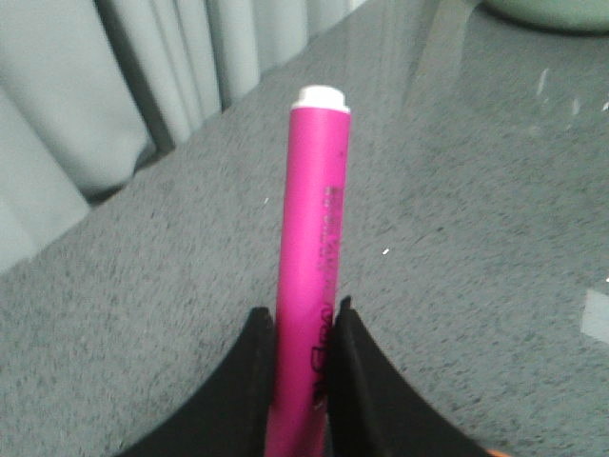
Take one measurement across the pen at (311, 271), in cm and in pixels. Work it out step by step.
Physical size ≈ 1.4 cm
Edge pixels: (278, 269), (338, 274)
Size in the image = √((338 − 278)² + (274 − 269)²) = 60 px
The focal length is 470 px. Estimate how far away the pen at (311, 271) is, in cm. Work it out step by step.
Depth = focal length × physical size ÷ size in the image = 470 × 1.4 ÷ 60 = 11.0 cm
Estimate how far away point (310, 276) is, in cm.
10.6
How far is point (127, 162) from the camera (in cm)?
45.4
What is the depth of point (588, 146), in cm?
43.9
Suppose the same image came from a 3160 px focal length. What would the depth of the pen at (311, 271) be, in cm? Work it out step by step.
Depth = focal length × physical size ÷ size in the image = 3160 × 1.4 ÷ 60 = 73.7 cm
